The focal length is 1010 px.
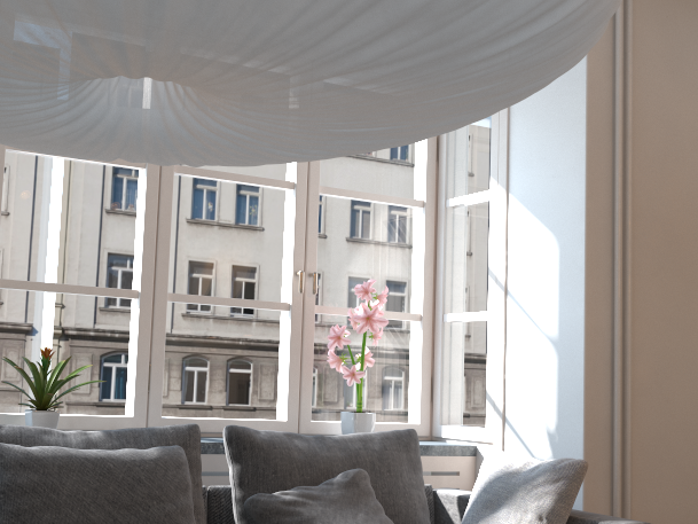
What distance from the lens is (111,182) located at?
54.0 metres

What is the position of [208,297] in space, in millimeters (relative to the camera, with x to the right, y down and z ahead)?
(-584, 147, 4164)

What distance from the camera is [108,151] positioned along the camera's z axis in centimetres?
187

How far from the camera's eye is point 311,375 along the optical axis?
4375 mm

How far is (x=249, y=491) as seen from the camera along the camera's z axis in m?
3.45

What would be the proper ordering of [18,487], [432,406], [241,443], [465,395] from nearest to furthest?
[18,487] → [241,443] → [432,406] → [465,395]

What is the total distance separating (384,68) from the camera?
139 cm

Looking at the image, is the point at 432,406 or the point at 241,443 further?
the point at 432,406

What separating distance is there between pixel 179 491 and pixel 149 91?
1821mm

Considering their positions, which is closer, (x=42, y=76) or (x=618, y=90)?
(x=42, y=76)

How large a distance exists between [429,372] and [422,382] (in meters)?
0.06

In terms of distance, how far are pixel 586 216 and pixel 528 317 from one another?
0.49 metres

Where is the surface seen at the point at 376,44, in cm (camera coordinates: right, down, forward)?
(3, -28, 132)

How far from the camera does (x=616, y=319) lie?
3991 mm

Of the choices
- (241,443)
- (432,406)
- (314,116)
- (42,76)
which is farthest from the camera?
(432,406)

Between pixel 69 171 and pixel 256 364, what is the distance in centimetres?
1450

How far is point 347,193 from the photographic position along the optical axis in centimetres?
457

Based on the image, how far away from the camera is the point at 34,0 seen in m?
1.16

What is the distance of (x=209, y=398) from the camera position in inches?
2075

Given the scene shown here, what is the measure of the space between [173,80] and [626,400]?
2.95 metres

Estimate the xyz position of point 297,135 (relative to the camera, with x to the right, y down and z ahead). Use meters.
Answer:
(-0.09, -0.21, 1.70)

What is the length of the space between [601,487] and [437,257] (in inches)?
52.8

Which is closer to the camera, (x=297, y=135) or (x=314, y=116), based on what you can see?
(x=314, y=116)
